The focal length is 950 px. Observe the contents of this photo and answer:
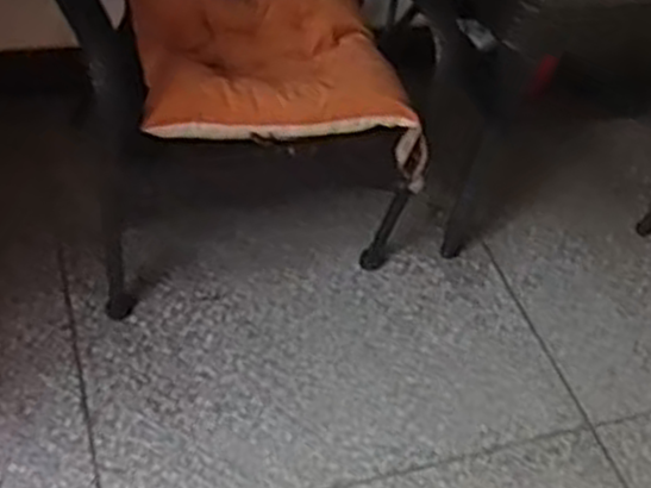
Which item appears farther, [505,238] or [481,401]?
[505,238]

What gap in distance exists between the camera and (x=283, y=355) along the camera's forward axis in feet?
5.58

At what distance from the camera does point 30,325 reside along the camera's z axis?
165.1 cm

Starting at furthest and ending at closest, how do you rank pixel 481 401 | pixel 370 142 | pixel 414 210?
1. pixel 414 210
2. pixel 481 401
3. pixel 370 142

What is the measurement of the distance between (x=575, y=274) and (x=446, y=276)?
278mm

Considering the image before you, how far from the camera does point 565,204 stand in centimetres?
205.9

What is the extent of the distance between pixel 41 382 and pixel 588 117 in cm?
124.2

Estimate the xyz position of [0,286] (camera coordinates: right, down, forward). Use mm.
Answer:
(-572, 73, 1691)

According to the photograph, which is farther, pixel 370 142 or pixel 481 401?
pixel 481 401

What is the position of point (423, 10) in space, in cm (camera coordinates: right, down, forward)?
(19.0, -45.5, 182.6)

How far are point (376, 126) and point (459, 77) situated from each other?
0.909 feet

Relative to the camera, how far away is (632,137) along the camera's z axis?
6.664 ft

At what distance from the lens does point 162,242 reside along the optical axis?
1769 mm

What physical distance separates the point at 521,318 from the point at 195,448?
676 millimetres

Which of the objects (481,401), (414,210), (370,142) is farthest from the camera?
(414,210)

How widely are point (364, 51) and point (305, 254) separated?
45.8cm

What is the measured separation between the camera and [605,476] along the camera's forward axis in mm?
1645

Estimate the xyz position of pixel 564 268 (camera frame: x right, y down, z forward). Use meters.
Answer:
(0.487, 0.048, 1.958)

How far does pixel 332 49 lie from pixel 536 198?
2.258 feet

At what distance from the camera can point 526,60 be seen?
1635 mm

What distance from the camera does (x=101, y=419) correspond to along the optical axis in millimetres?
1563

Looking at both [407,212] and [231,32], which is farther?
[407,212]

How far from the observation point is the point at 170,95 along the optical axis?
4.633ft
